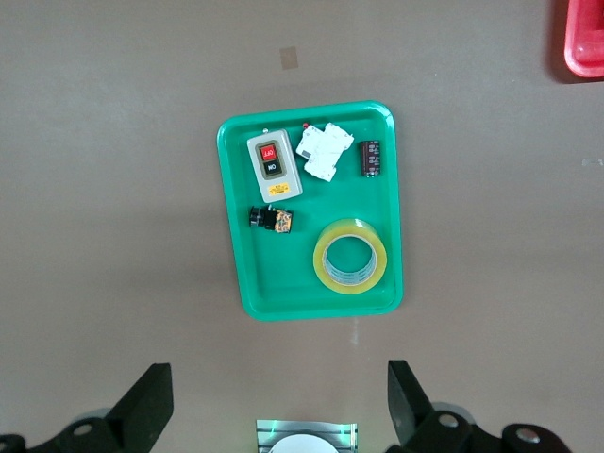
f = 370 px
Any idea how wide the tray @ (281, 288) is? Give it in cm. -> Maybe 26.1 centimetres.
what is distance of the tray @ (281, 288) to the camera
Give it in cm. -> It's 62.6 centimetres away.
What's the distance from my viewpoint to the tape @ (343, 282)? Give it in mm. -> 567 millimetres, roughly.
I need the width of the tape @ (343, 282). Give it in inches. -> Close to 4.3 inches.
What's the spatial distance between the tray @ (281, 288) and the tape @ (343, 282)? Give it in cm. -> Somewhere around 11.6 centimetres.
